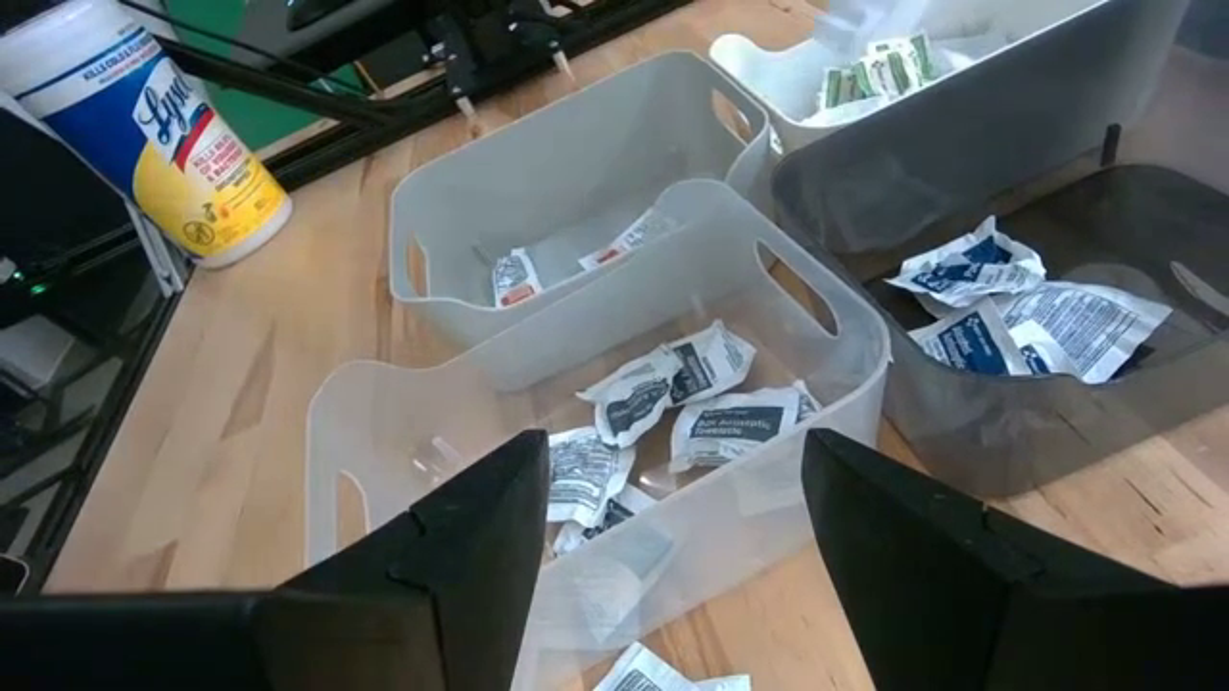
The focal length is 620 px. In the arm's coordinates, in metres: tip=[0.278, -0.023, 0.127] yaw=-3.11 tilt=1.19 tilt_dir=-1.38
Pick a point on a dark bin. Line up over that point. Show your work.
Dark bin: pixel (1037, 386)
Spot straight below the gripper: (814, 685)
Error right in the picture ≈ 0.076 m
Error up in the picture ≈ 0.042 m
Picture right, in the arm's axes = (cos(yaw), sin(yaw)) = (cos(-3.11), sin(-3.11)) = (-1.000, -0.032)
Picture up, in the arm's axes = (-sin(yaw), cos(yaw)) = (0.032, -1.000)
Move = error right × picture right + error up × picture up = 0.076 × (-1.000, -0.032) + 0.042 × (0.032, -1.000) = (-0.075, -0.044) m
Target = tip + move = (0.278, -0.023) + (-0.075, -0.044) = (0.203, -0.067) m
Distance to move = √((-0.075)² + (-0.044)²) = 0.087 m
Lined up before moving (within 0.02 m)? 0.087 ≥ 0.02, so no
